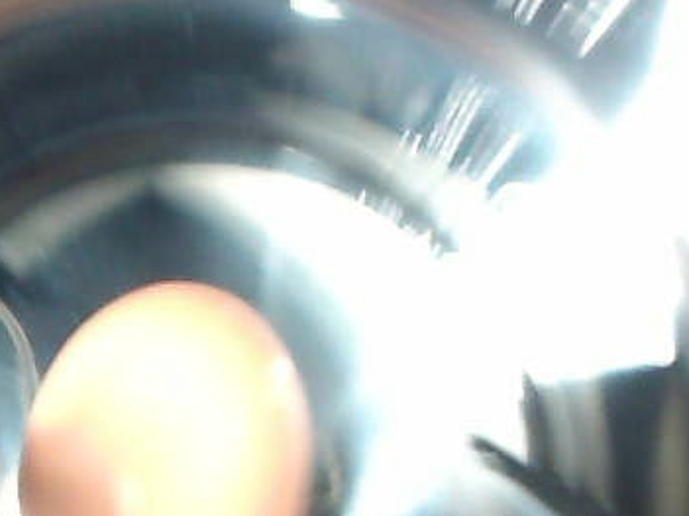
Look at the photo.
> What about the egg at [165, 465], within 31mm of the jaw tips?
Yes
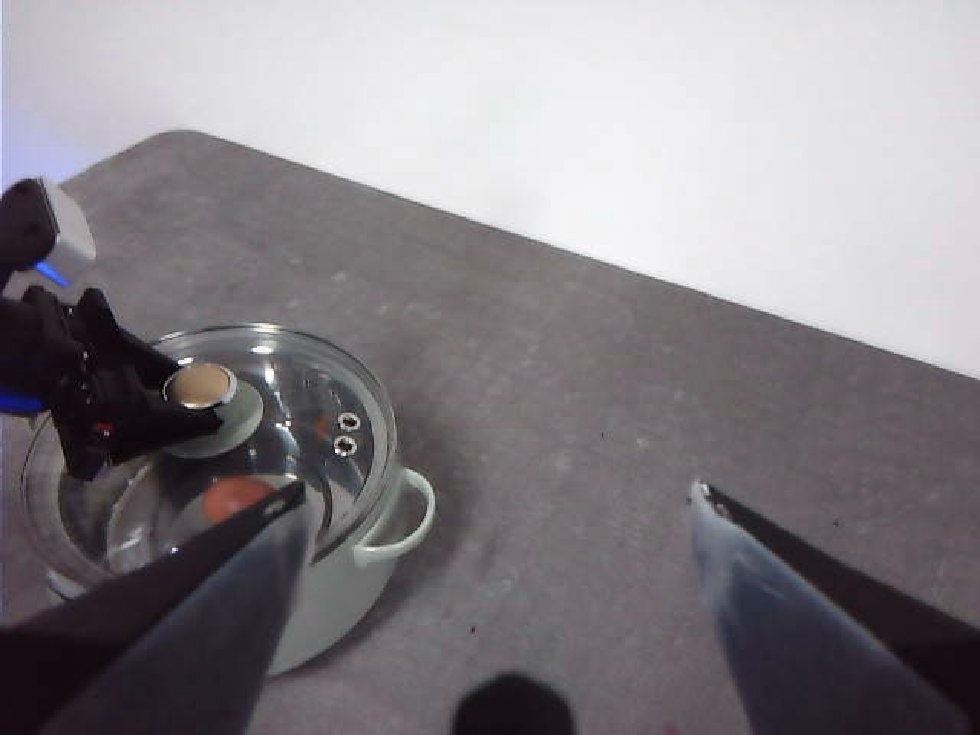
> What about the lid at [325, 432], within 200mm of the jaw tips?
No
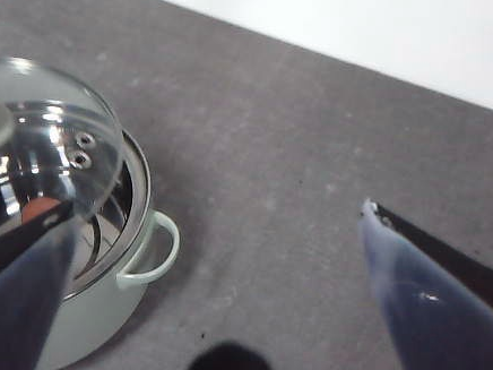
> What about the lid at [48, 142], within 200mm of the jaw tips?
No
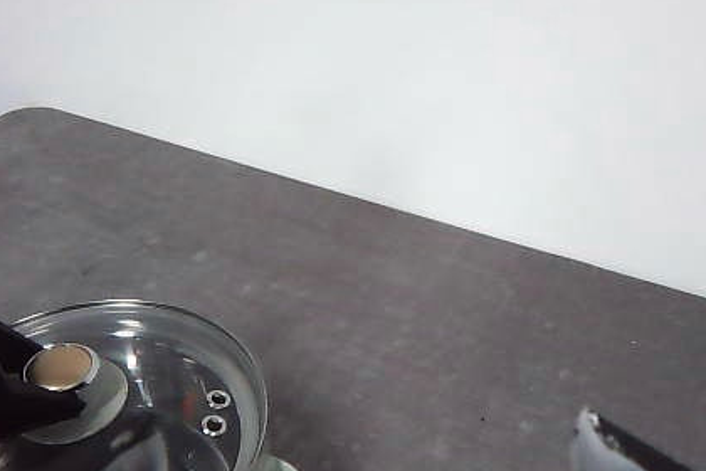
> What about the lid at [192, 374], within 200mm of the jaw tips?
No
